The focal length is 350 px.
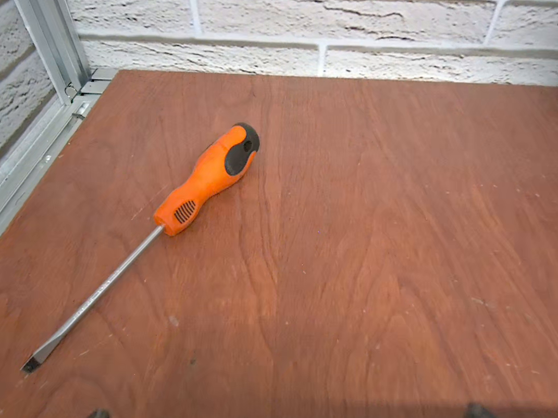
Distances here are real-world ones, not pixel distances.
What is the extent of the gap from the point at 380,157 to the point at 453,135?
0.081 meters

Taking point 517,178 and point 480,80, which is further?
point 480,80

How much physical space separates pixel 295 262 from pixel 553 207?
0.203 metres

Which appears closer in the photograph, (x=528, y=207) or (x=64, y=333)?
(x=64, y=333)

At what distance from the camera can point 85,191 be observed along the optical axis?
10.93 inches

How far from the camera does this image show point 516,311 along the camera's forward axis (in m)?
0.203

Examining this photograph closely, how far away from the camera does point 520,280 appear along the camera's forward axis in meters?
0.218

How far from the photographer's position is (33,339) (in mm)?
197

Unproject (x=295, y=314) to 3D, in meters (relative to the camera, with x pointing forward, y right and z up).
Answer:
(0.204, 0.010, -0.058)

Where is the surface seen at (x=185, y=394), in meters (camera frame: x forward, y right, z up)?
(0.175, -0.046, -0.087)

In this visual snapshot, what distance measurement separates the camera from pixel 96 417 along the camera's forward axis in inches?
3.51

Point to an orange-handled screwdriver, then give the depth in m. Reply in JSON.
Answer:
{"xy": [209, 179], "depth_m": 0.250}

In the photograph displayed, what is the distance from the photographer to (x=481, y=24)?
38.3 centimetres

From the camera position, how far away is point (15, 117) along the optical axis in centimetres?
35.7

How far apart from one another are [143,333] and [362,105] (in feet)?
0.912

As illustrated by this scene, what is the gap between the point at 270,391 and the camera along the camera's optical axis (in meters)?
0.175

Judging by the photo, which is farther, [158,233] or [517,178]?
[517,178]

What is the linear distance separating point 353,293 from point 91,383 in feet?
0.489
